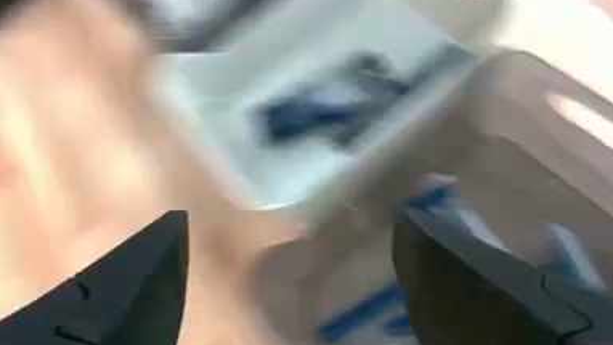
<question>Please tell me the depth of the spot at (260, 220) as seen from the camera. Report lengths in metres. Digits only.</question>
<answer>0.353</answer>
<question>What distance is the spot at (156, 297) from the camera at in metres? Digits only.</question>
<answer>0.079</answer>
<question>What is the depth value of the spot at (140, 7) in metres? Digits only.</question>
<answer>0.448</answer>
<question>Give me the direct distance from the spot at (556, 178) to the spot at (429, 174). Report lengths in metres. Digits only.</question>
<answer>0.071</answer>
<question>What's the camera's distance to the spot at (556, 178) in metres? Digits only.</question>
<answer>0.320</answer>
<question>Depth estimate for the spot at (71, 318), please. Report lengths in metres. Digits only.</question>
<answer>0.061</answer>
